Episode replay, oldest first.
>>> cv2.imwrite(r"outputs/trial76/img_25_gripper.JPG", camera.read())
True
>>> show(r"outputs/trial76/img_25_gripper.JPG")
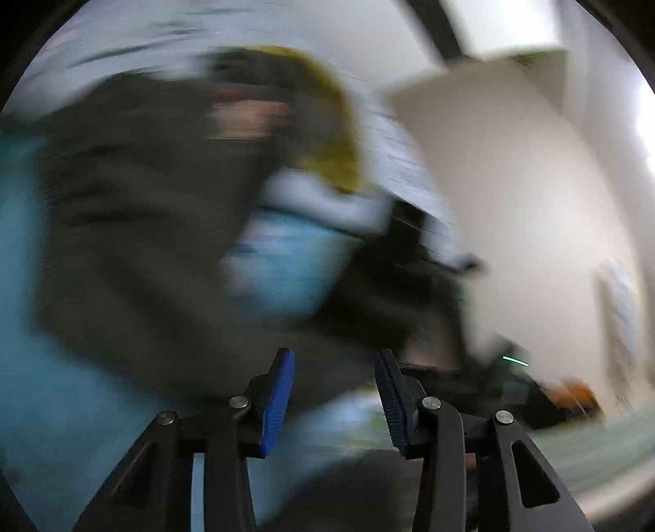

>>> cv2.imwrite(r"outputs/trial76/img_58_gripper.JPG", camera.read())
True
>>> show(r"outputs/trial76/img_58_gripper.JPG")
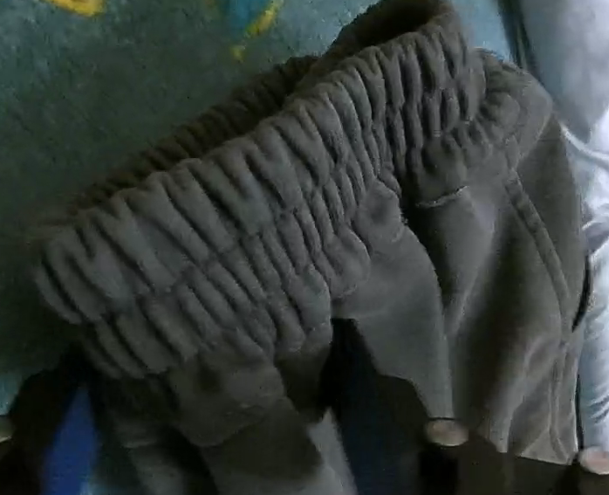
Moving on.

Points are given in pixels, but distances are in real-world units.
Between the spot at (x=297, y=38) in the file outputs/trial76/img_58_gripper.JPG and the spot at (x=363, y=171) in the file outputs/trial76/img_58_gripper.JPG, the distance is 8.2 cm.
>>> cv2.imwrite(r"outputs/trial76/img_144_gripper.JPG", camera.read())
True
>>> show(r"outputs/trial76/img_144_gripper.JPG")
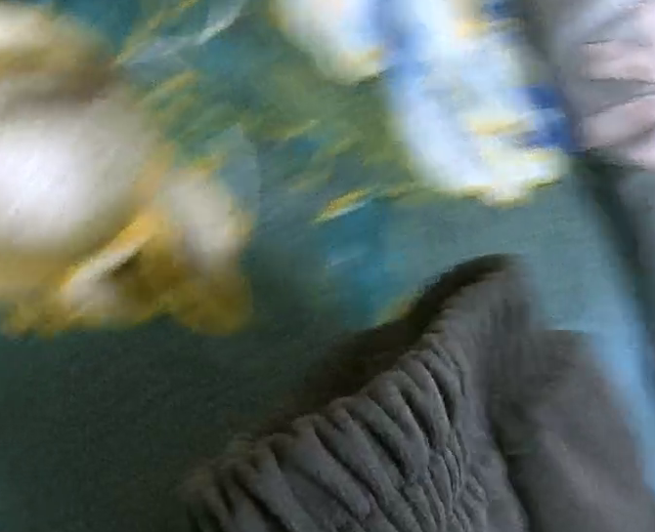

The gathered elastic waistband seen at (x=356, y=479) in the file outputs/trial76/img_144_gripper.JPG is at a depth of 9.5 cm.
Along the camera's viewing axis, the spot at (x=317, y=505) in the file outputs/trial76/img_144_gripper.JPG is 9.2 cm out.
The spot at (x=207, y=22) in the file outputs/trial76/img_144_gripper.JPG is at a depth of 20.9 cm.
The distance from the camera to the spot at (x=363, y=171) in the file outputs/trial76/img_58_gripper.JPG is 11.7 cm.
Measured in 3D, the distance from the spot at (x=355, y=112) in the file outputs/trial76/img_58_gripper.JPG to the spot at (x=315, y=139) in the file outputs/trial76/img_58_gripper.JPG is 1.3 cm.
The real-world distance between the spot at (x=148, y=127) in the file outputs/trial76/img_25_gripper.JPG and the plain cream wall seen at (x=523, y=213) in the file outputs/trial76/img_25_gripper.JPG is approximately 189.1 cm.
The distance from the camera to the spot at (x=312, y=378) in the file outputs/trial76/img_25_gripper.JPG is 34.5 cm.
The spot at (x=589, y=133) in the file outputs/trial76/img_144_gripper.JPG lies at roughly 31.9 cm from the camera.
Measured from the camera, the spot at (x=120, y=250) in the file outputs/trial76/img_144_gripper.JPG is 16.9 cm away.
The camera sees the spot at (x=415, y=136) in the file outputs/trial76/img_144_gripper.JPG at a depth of 25.6 cm.
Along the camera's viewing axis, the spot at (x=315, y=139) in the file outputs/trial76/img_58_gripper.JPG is 10.6 cm out.
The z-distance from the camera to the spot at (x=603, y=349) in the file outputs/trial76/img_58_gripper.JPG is 38.2 cm.
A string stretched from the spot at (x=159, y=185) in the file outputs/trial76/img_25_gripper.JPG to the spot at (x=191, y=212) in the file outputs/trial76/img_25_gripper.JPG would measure 5.0 cm.
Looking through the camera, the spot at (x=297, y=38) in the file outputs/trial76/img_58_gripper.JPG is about 17.6 cm away.
